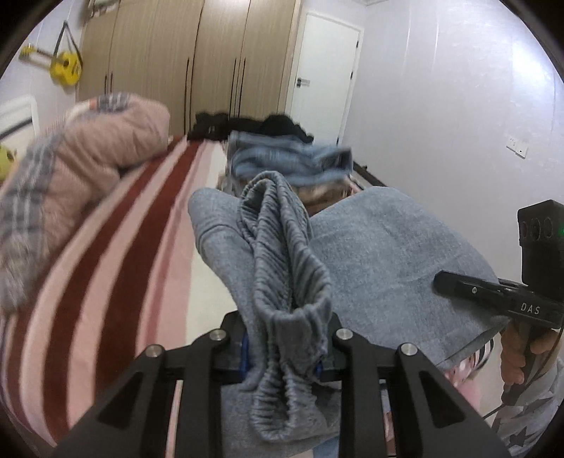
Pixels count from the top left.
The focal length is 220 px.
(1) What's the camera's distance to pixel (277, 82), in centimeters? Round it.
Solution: 164 centimeters or so.
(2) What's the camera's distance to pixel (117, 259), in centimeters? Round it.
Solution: 33 centimeters or so.
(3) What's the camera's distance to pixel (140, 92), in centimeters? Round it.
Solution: 128 centimeters or so.
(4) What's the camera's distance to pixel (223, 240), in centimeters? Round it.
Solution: 11 centimeters or so.
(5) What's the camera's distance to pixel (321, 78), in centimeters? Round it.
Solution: 213 centimeters or so.
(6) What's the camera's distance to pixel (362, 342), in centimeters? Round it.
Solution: 7 centimeters or so.
